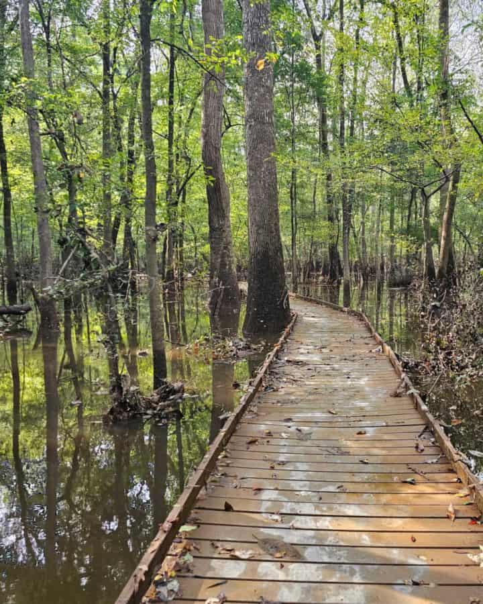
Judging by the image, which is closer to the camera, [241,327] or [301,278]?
[241,327]

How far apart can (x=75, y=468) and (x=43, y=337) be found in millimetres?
7543

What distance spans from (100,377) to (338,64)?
11.5 meters

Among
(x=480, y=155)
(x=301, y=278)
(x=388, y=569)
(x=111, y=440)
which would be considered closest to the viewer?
(x=388, y=569)

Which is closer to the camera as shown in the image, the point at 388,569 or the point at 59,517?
the point at 388,569

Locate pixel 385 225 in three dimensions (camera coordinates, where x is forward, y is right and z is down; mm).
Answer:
(35562, 11413, -6039)

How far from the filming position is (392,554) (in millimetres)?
2605

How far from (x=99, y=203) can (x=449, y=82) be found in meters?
8.95

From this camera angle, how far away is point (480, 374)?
6.63 metres

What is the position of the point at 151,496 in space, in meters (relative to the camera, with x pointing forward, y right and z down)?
(4.34, -0.87, 1.88)

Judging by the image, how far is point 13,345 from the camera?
10.8 meters

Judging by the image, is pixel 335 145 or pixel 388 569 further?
pixel 335 145

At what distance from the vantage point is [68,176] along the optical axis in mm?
6934

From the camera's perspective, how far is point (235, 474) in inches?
145

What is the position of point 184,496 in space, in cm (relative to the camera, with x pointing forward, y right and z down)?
(306, -39, 133)

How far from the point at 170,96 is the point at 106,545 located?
1709 centimetres

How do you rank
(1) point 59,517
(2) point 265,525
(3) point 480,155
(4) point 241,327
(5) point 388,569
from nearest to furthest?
(5) point 388,569, (2) point 265,525, (1) point 59,517, (3) point 480,155, (4) point 241,327

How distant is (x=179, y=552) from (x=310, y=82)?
2253cm

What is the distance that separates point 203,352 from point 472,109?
11.9 m

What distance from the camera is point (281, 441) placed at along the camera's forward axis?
4426 millimetres

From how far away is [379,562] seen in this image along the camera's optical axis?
2.54 metres

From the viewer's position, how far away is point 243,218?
26.9 metres

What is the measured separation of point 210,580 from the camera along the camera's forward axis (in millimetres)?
2420
